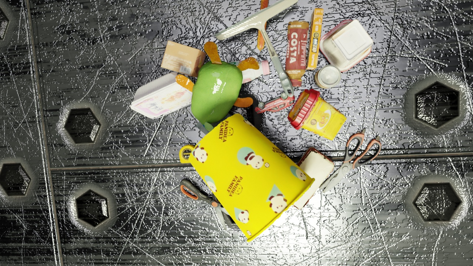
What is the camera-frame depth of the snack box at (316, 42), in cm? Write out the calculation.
Edge pixels: (318, 8), (311, 69)
Actual size parallel to the image plane ~ 16.9 cm
Size in pixels = sqrt((318 - 311)**2 + (69 - 8)**2) = 61 px
Focal length ~ 340 px
Depth = focal length * actual size / size in pixels = 340 * 16.9 / 61 = 94.2 cm
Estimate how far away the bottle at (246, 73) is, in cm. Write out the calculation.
Edge pixels: (229, 63), (269, 73)
Actual size parallel to the image plane ~ 12.0 cm
Size in pixels = sqrt((269 - 229)**2 + (73 - 63)**2) = 41 px
Depth = focal length * actual size / size in pixels = 340 * 12.0 / 41 = 99.5 cm
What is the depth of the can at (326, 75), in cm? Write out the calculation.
Edge pixels: (314, 76), (341, 76)
Actual size parallel to the image plane ~ 7.1 cm
Size in pixels = 341 - 314 = 27 px
Depth = focal length * actual size / size in pixels = 340 * 7.1 / 27 = 89.4 cm
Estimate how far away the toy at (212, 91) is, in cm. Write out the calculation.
Edge pixels: (191, 110), (259, 67)
Actual size parallel to the image plane ~ 21.6 cm
Size in pixels = sqrt((259 - 191)**2 + (110 - 67)**2) = 80 px
Depth = focal length * actual size / size in pixels = 340 * 21.6 / 80 = 91.8 cm
